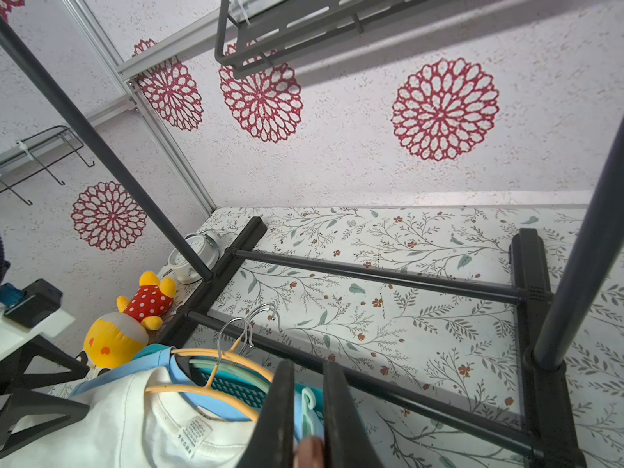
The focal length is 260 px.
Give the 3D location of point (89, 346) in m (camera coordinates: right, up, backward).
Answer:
(-0.415, -0.196, -0.487)

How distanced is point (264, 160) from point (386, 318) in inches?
19.21

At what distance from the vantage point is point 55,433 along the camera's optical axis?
28.4cm

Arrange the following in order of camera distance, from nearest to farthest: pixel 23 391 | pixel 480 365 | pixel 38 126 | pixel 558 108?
pixel 23 391
pixel 480 365
pixel 558 108
pixel 38 126

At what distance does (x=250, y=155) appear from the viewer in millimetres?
710

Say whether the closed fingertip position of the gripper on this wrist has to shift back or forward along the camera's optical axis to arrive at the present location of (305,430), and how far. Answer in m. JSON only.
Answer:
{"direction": "back", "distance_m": 0.030}

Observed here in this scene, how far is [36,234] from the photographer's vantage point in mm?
568

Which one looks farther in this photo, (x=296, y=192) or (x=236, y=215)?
(x=236, y=215)

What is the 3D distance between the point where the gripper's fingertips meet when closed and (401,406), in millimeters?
285

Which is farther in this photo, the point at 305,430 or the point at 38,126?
the point at 38,126

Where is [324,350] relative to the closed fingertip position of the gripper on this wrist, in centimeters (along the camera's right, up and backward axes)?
(2.0, -12.0, -31.6)

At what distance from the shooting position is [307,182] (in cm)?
69.1

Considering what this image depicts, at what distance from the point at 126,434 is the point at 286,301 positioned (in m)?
0.283

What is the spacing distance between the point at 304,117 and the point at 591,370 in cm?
57.2

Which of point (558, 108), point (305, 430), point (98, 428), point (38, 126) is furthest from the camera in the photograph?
point (38, 126)

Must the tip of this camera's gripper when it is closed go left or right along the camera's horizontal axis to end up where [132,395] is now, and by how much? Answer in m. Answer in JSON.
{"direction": "left", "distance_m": 0.206}

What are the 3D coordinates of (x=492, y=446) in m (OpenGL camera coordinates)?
(0.187, -0.205, -0.276)

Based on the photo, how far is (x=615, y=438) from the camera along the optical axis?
253mm

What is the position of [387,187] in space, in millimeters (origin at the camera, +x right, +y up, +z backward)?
(173, 102, -603)

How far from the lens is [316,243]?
0.595 meters

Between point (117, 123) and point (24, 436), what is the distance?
2.212ft

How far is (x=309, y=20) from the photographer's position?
35.2 cm

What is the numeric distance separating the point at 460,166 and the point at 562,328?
35.4 centimetres

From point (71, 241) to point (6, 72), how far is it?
34.0cm

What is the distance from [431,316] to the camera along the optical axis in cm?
39.2

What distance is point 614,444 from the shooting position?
251 millimetres
